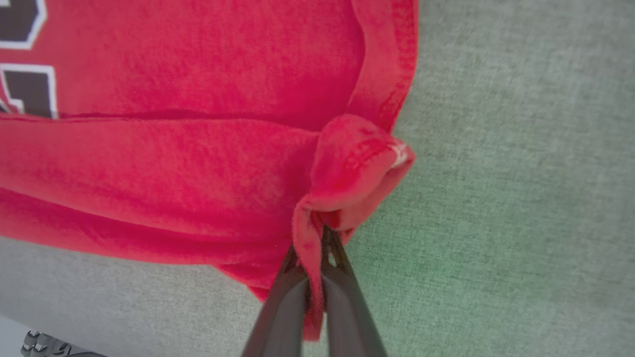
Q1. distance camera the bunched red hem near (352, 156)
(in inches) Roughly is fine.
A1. I'd estimate 3 in.

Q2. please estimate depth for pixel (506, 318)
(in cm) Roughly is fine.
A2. Approximately 10 cm.

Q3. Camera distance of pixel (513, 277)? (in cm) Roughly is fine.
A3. The depth is 10 cm.

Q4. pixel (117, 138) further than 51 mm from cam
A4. yes

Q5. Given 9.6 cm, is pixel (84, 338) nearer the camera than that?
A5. no

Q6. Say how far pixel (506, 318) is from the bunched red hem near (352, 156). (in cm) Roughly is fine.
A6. It comes to 9 cm.

